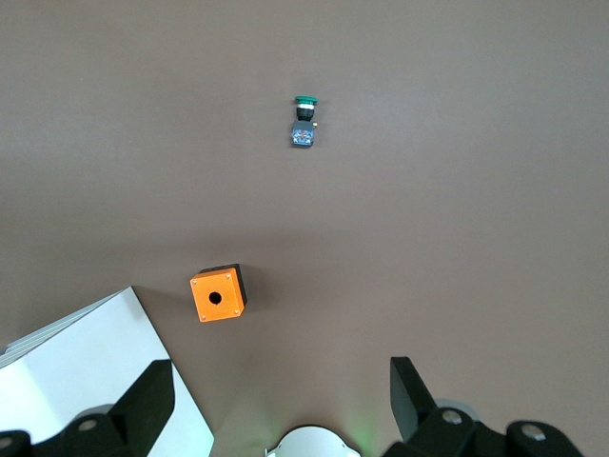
what is distance of point (x=26, y=120) to the camera
Answer:
641mm.
Guess how far point (x=424, y=188) is from the lens.
Answer:
630mm.
Of point (x=456, y=441) and point (x=217, y=156), which has the smaller depth?
Answer:
Point (x=456, y=441).
Tell me how far into the scene point (x=161, y=269) sits, measured from the camera.
Answer:
679mm.
How far does point (x=248, y=246) lie from the point of view of this shot?
Answer:
664mm.
Depth to point (x=274, y=231), please.
Answer:
657mm.
Next, the distance between point (x=161, y=269) and point (x=26, y=120).
Answer:
351mm.
How far are point (x=274, y=231) and point (x=217, y=156) from each other?
Answer:
164mm.
